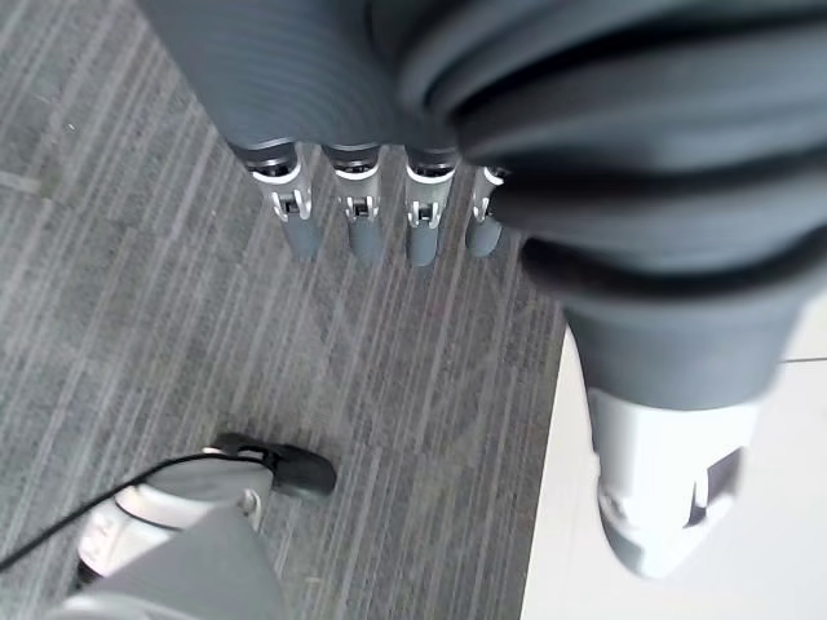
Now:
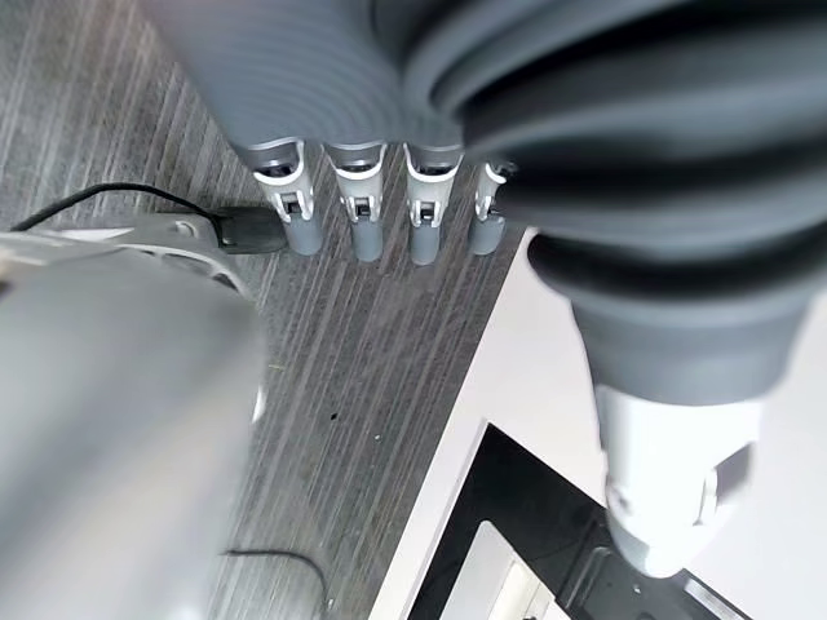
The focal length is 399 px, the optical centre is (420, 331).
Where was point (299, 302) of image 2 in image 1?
[336, 498]
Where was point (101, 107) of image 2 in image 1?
[160, 343]
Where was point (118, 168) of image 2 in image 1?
[169, 393]
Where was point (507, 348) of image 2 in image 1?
[565, 520]
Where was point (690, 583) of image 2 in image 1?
out of view
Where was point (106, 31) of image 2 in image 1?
[170, 283]
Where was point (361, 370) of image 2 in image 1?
[406, 568]
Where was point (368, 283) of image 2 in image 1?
[405, 466]
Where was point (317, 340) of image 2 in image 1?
[356, 538]
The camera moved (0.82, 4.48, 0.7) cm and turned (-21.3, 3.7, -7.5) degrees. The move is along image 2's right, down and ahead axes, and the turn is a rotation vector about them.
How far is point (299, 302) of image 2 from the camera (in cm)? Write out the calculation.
Match in image 1: (336, 498)
Lens distortion: small
With the camera's turn undone = (336, 498) rotated by (21.3, -3.7, 7.5) degrees = (305, 329)
Shift in y = 329 - 302 = 27 px
Pixels from centre = 329 - 331 = -2 px
Depth = (focal length · move down - pixels from centre · move ahead) / shift = (399 · 4.48 - (-2) · 0.7) / 27 = (1787.52 - (-1.4)) / 27 = 1788.92 / 27 = 66.3 cm
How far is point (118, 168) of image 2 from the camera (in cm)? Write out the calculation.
Match in image 1: (169, 393)
Lens distortion: small
With the camera's turn undone = (169, 393) rotated by (21.3, -3.7, 7.5) degrees = (127, 204)
Shift in y = 204 - 168 = 36 px
Pixels from centre = 204 - 331 = -127 px
Depth = (focal length · move down - pixels from centre · move ahead) / shift = (399 · 4.48 - (-127) · 0.7) / 36 = (1787.52 - (-88.9)) / 36 = 1876.42 / 36 = 52.1 cm
